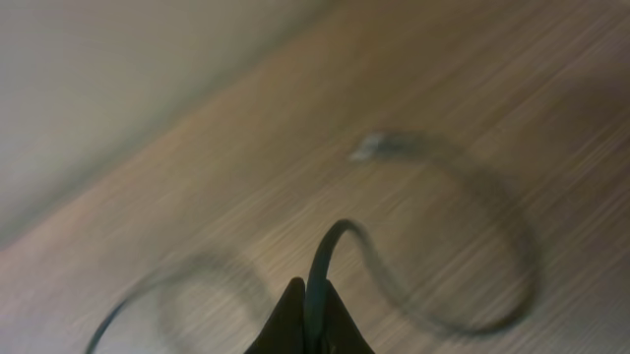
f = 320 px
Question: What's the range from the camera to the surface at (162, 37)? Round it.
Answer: Looks like 0.24 metres.

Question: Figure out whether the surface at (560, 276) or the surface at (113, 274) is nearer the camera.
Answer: The closer one is the surface at (560, 276).

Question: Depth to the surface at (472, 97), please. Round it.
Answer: The camera is 0.25 metres from the surface at (472, 97).

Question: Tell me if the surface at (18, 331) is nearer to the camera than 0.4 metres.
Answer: Yes

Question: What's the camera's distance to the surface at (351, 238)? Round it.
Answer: Roughly 0.21 metres.

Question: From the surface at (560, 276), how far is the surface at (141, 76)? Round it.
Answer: roughly 0.32 metres

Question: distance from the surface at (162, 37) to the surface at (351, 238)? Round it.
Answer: The distance is about 0.20 metres.

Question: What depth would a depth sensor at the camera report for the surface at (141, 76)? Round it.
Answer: Approximately 0.25 metres.

